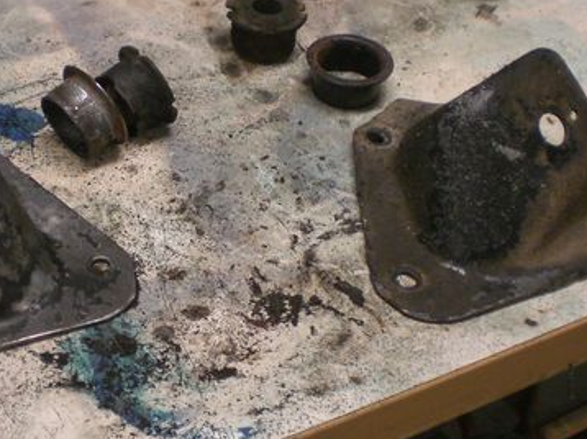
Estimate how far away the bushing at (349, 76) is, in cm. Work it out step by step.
Edge pixels: (307, 69), (393, 69)
True span ≈ 6.7 cm
Apparent span = 393 − 307 = 86 px
Focal length ≈ 1150 px
Depth = focal length × true span / apparent span = 1150 × 6.7 / 86 = 89.6 cm
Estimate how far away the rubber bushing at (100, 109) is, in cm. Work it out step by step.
Edge pixels: (50, 126), (163, 73)
True span ≈ 8.9 cm
Apparent span = √((163 − 50)² + (126 − 73)²) = 125 px
Depth = focal length × true span / apparent span = 1150 × 8.9 / 125 = 81.9 cm
